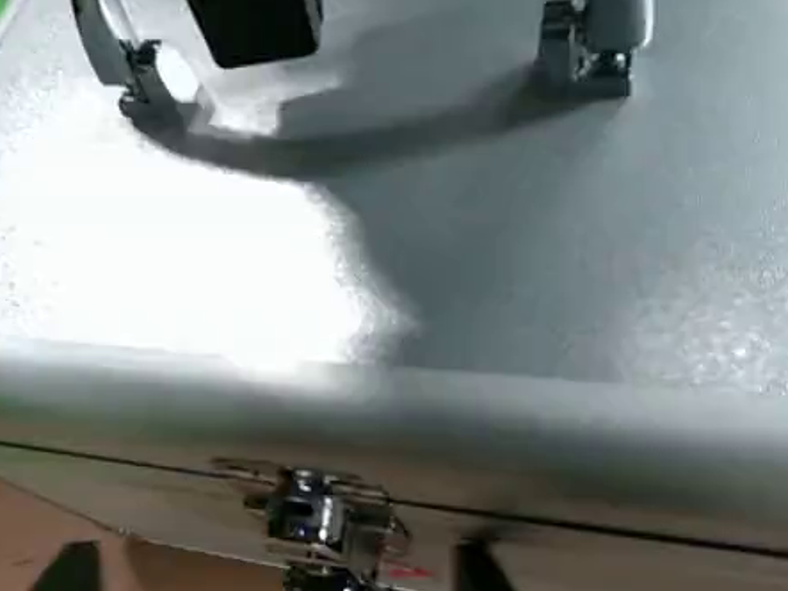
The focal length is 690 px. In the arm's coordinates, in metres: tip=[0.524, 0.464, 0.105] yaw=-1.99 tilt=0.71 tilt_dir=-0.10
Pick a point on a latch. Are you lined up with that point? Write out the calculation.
Latch: pixel (324, 522)
Going straight down, the gripper lands at: (282, 554)
Gap right in the picture: about 0.018 m
Gap up in the picture: about -0.001 m
Picture right, in the arm's axes = (cos(yaw), sin(yaw)) = (cos(-1.99), sin(-1.99)) = (-0.407, -0.913)
Picture up, in the arm's axes = (-sin(yaw), cos(yaw)) = (0.913, -0.407)
Move = gap right * picture right + gap up * picture up = 0.018 * (-0.407, -0.913) + (-0.001) * (0.913, -0.407) = (-0.008, -0.016) m
Goal = tip + move = (0.524, 0.464) + (-0.008, -0.016) = (0.516, 0.448) m
Length of the move = sqrt((-0.008)^2 + (-0.016)^2) = 0.018 m
Lined up (within 0.02 m)? 0.018 < 0.02, so yes
